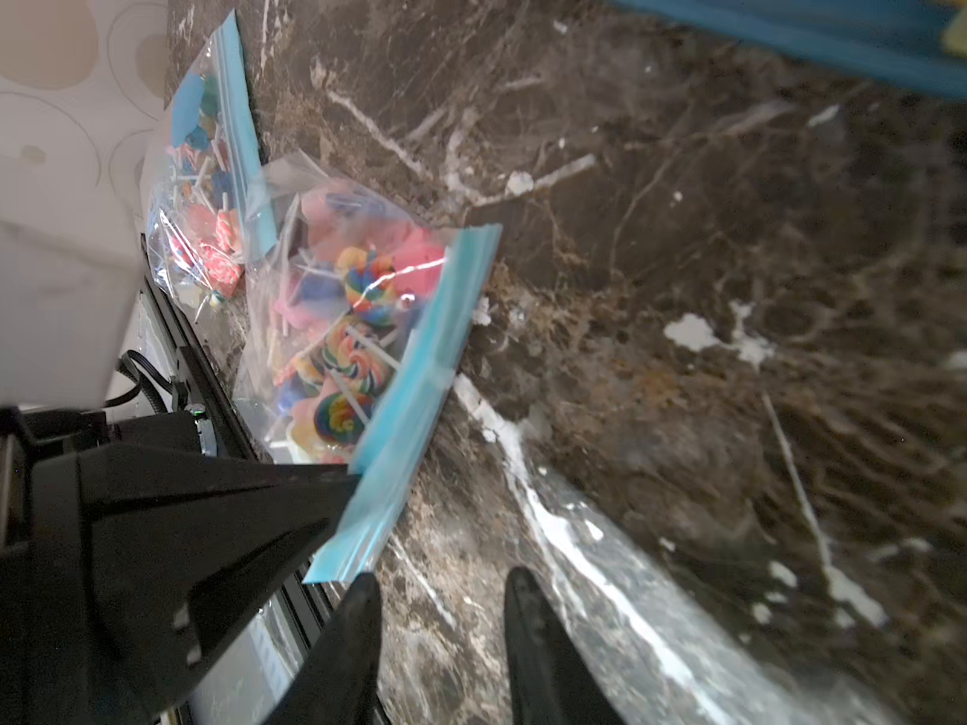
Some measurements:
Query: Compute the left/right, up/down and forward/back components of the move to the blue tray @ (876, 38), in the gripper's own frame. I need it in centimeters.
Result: right by 7.1 cm, up by 10.2 cm and forward by 2.0 cm
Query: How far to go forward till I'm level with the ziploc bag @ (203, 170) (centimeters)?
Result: 22.6 cm
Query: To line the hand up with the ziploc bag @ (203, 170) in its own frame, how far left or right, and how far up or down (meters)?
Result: left by 0.157 m and up by 0.073 m
